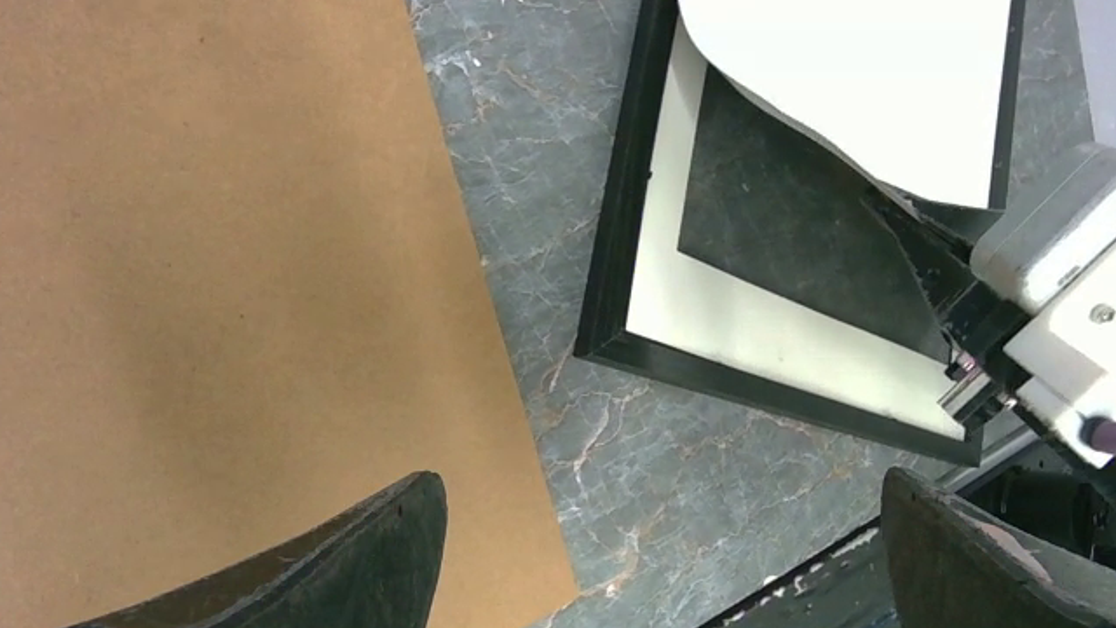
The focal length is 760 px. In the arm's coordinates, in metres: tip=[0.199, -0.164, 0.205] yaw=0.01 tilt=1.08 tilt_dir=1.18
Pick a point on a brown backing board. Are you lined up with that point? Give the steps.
Brown backing board: at (213, 351)
Going straight down, the gripper lands at: (381, 459)
Offset right in the picture ≈ -0.062 m
Offset up in the picture ≈ 0.041 m
Picture right, in the arm's axes = (cos(yaw), sin(yaw)) = (cos(0.01), sin(0.01)) = (1.000, 0.010)
Picture up, in the arm's axes = (-sin(yaw), cos(yaw)) = (-0.010, 1.000)
Move = offset right · picture right + offset up · picture up = -0.062 · (1.000, 0.010) + 0.041 · (-0.010, 1.000) = (-0.062, 0.040) m
Target = tip + move = (0.199, -0.164) + (-0.062, 0.040) = (0.137, -0.124) m
Length of the move = √((-0.062)² + 0.040²) = 0.074 m
Lined up (within 0.02 m)? 0.074 ≥ 0.02, so no
